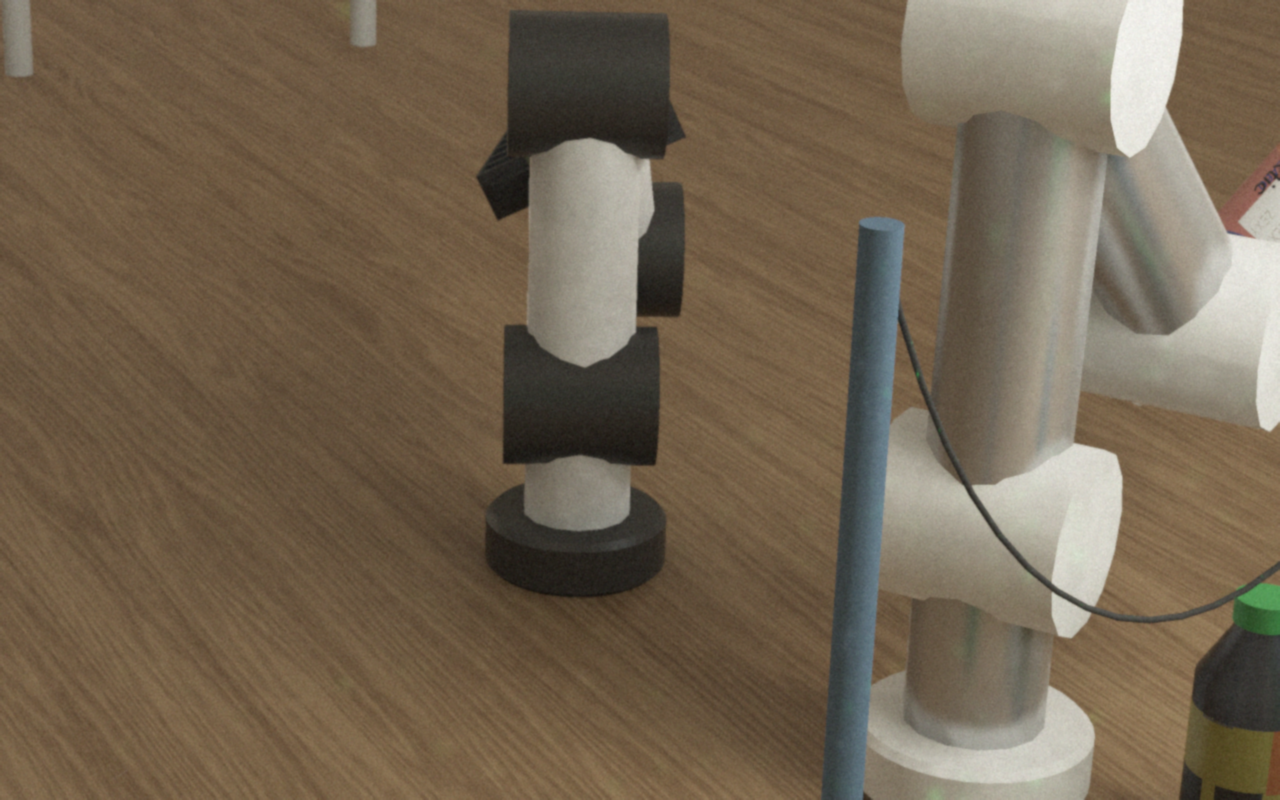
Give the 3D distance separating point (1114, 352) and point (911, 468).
0.4 ft
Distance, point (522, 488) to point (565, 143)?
0.8 ft
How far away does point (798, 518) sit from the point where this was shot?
5.5 ft
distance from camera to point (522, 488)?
5.3 ft
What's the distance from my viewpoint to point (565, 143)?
4.9 ft
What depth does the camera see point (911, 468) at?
4.2 ft
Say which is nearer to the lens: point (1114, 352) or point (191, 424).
Point (1114, 352)
